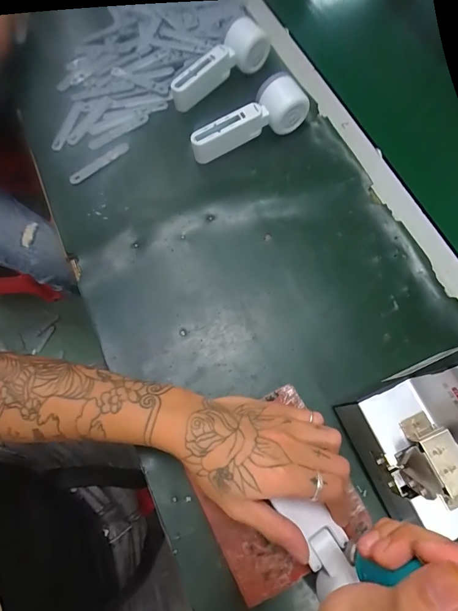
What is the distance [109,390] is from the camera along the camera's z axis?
1.025 ft

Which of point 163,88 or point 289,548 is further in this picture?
point 163,88

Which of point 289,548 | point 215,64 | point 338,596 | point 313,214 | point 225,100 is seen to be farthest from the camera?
point 225,100

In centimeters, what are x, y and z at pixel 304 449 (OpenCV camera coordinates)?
(6.1, 11.7, 28.3)

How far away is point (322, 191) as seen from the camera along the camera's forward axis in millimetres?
466

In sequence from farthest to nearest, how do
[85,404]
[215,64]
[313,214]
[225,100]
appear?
[225,100], [215,64], [313,214], [85,404]

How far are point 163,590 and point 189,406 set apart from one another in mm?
334

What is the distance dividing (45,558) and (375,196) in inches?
23.84

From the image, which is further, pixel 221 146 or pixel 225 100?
pixel 225 100

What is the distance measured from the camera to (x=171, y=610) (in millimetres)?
453

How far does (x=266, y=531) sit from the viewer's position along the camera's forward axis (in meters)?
0.278

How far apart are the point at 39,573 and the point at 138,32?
0.752 metres

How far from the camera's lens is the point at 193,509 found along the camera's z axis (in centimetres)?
34.5

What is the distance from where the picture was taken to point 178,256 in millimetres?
440

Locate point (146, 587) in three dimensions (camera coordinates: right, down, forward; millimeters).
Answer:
(-110, 374, 462)

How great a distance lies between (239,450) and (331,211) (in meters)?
0.323

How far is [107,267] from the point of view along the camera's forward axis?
1.378ft

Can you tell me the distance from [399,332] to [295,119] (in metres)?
0.320

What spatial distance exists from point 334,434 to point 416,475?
0.230 ft

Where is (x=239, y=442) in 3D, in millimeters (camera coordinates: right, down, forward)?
(8, 110, 279)

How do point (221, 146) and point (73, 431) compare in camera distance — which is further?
point (221, 146)

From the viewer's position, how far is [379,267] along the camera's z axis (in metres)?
0.436

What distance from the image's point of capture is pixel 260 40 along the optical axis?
1.699 feet
